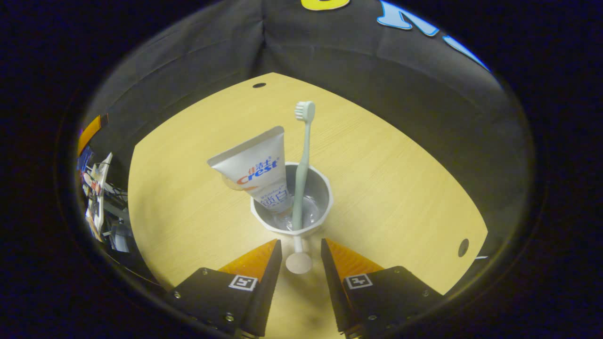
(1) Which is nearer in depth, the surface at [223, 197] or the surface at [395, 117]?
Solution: surface at [223, 197]
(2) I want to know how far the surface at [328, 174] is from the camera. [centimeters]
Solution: 26.4
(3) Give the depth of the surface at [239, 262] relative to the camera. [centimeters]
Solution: 9.7
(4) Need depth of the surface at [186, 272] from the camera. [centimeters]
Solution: 17.6
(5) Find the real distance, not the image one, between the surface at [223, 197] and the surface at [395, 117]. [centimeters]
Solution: 49.5
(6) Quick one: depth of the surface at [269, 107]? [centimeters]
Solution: 37.0
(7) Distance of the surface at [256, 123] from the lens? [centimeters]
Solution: 33.1
